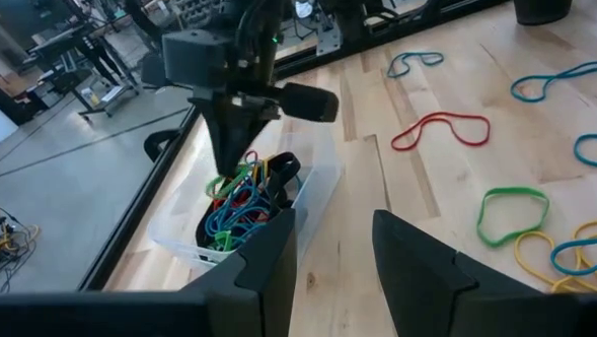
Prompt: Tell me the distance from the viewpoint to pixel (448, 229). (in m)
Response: around 0.287 m

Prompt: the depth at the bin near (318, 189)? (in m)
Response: around 0.392 m

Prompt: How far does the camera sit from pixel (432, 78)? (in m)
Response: around 0.473 m

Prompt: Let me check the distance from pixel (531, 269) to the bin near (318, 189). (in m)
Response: around 0.220 m

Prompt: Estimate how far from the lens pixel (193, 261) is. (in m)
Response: around 0.379 m

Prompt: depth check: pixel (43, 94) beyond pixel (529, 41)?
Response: yes

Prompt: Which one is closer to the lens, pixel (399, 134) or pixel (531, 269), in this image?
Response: pixel (531, 269)

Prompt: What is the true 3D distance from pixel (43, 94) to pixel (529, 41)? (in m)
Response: around 5.991 m

